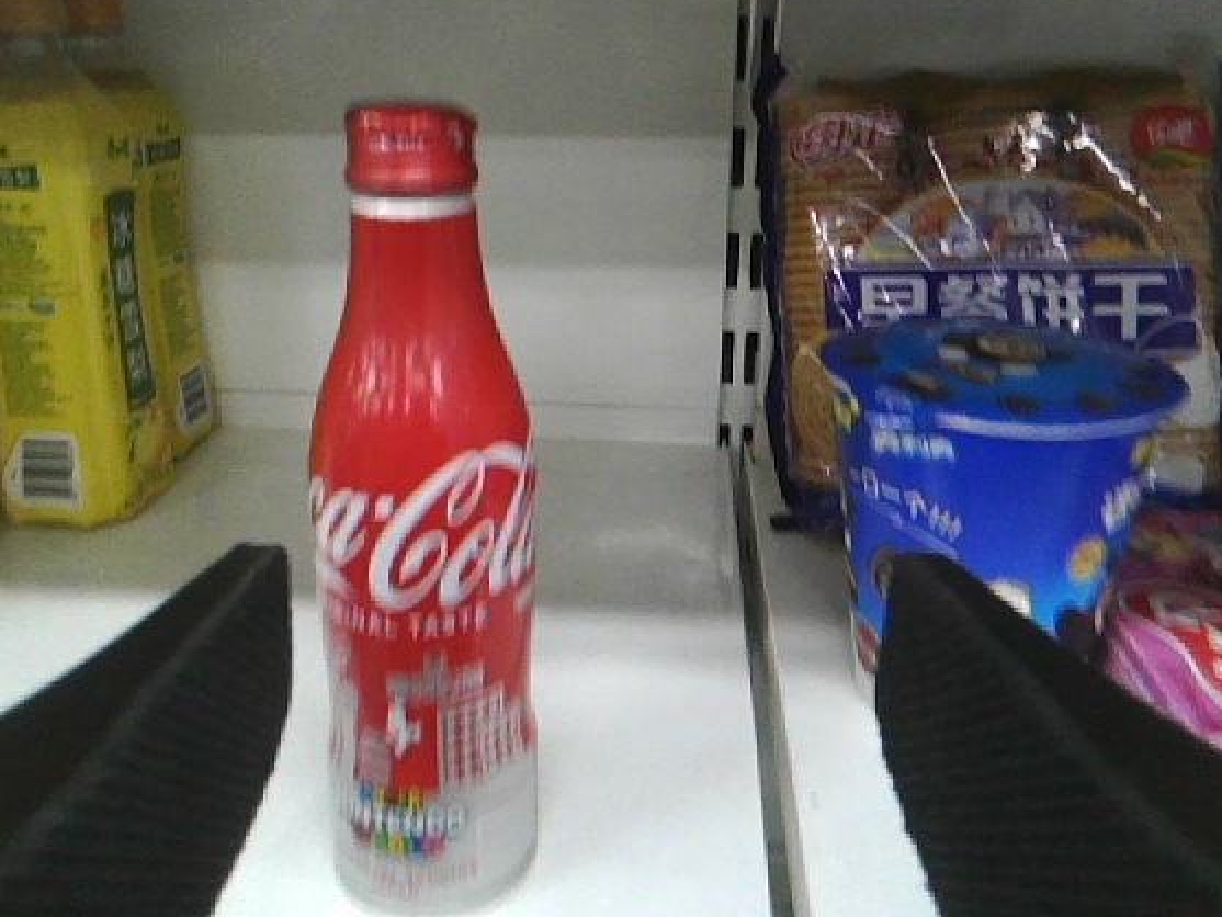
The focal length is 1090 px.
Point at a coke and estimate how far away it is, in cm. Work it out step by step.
Pixel: (424, 450)
Opposite edges: (310, 508), (532, 507)
Span in pixels = √((532 − 310)² + (508 − 507)²) = 222 px
True span ≈ 4.8 cm
Distance = focal length × true span ÷ span in pixels = 1090 × 4.8 ÷ 222 = 23.6 cm
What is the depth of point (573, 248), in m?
0.530
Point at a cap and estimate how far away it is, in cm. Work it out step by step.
Pixel: (409, 148)
Opposite edges: (347, 149), (472, 149)
Span in pixels = 472 − 347 = 125 px
True span ≈ 2.5 cm
Distance = focal length × true span ÷ span in pixels = 1090 × 2.5 ÷ 125 = 21.8 cm
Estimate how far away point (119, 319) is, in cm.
45.0
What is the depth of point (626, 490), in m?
0.496
